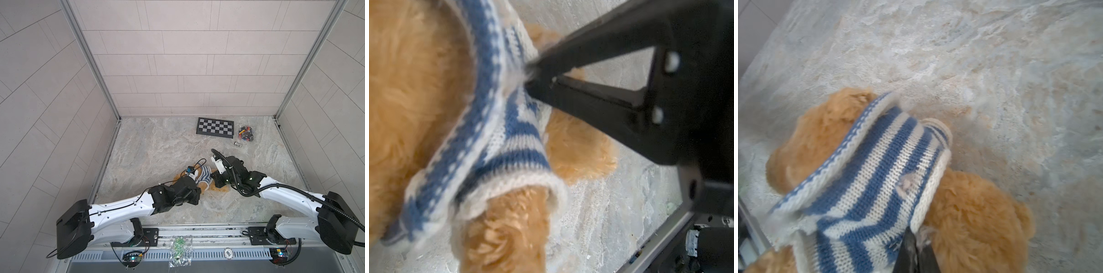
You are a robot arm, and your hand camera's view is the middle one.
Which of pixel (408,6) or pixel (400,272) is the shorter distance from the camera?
pixel (408,6)
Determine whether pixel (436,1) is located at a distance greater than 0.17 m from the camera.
no
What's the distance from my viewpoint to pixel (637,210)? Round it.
0.33 m
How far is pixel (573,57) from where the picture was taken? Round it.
0.11 m
